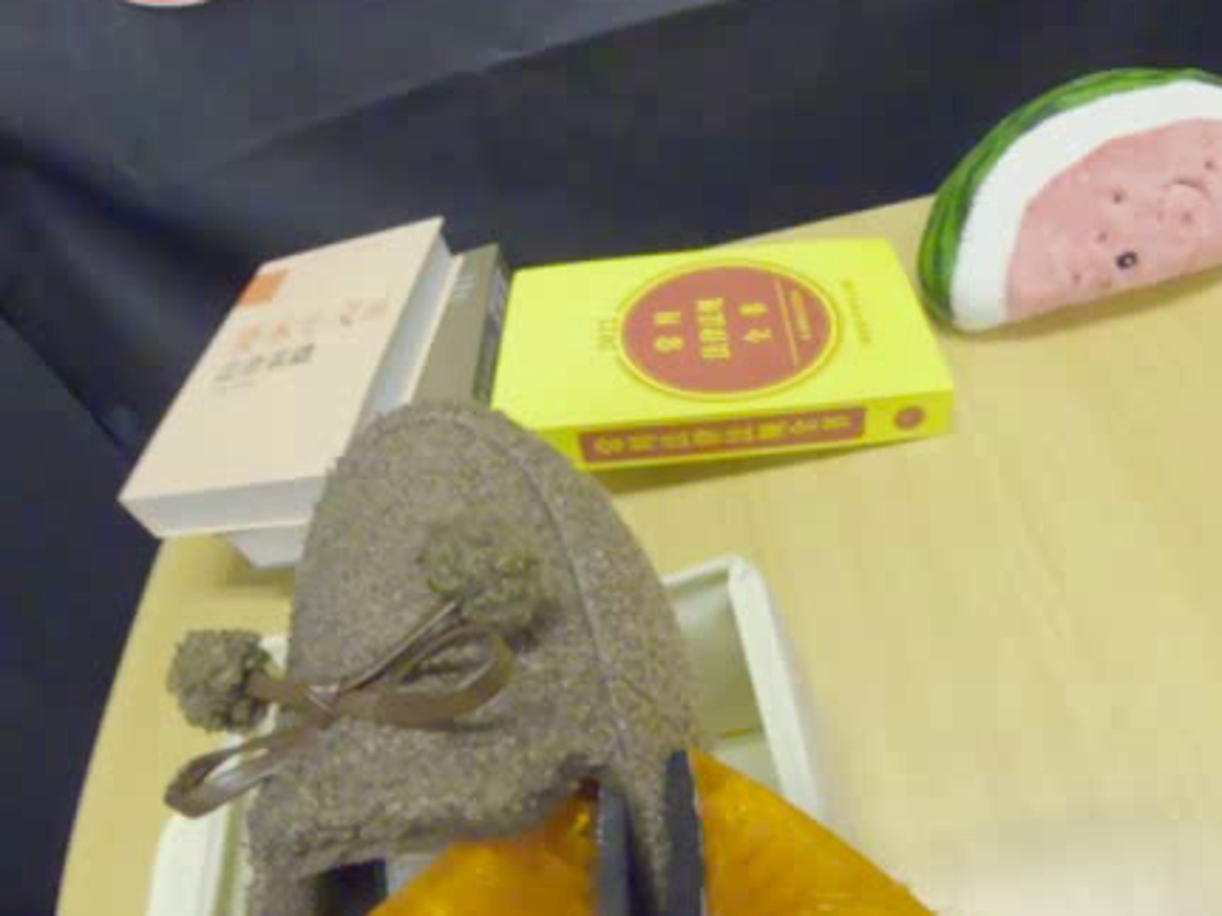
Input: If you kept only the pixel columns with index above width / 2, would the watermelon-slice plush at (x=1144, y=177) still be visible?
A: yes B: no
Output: A
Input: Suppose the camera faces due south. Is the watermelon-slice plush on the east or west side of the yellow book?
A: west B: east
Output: A
